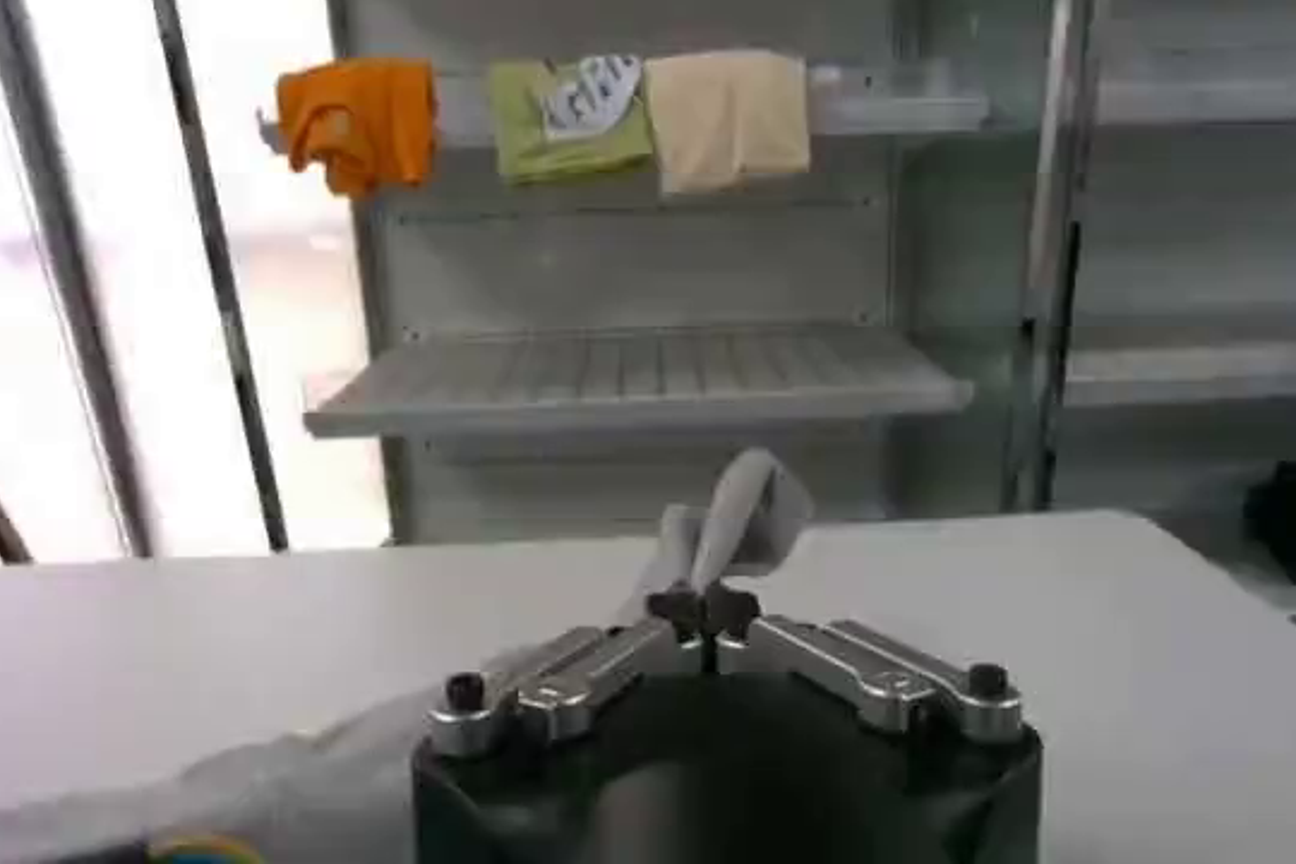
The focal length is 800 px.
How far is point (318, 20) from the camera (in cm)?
144.0
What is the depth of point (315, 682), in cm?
40.3
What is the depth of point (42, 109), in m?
1.518
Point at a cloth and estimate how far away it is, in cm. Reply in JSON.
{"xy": [354, 104], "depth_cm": 93.3}
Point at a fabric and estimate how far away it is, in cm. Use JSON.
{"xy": [567, 111], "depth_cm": 95.4}
